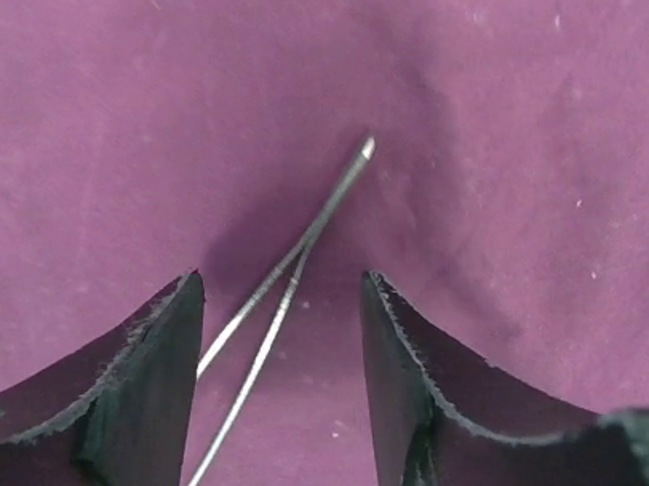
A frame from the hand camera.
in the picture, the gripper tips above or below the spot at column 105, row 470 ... above
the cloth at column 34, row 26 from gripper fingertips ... 82mm
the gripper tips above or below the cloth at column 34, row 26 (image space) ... below
